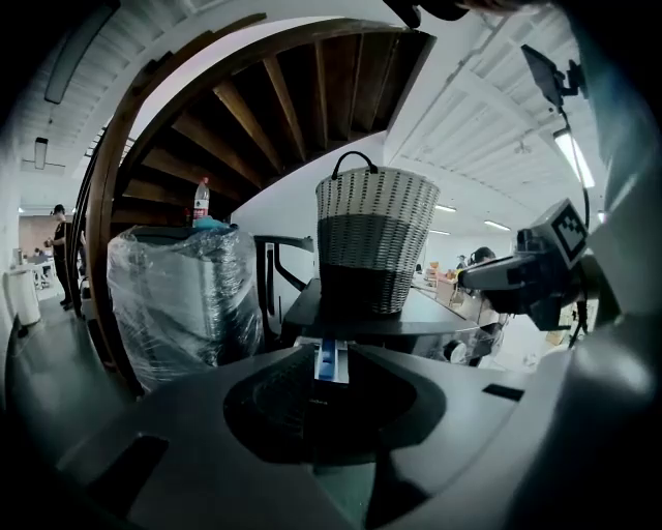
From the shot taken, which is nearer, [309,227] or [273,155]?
[273,155]

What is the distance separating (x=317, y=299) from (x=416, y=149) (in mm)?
2666

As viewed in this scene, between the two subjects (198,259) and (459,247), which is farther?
(459,247)

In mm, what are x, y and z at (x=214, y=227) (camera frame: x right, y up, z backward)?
(-468, 157, -538)

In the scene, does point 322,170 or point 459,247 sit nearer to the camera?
point 322,170

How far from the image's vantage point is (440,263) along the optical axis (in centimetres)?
481.9

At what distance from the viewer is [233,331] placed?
0.563m

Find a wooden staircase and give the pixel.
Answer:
[238, 114]

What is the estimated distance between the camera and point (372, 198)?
39.2cm

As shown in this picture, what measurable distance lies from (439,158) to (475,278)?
9.652 ft

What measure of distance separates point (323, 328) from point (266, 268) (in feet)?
3.328

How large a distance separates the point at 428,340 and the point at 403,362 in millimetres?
383

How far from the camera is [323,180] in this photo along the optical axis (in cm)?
48.6

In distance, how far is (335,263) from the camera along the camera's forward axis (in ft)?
1.590

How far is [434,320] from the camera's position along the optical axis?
42.8 centimetres

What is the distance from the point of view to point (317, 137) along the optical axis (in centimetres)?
130.2

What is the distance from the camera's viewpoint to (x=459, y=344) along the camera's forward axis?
341 mm

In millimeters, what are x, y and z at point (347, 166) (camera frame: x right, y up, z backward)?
(190, 1151, -1614)
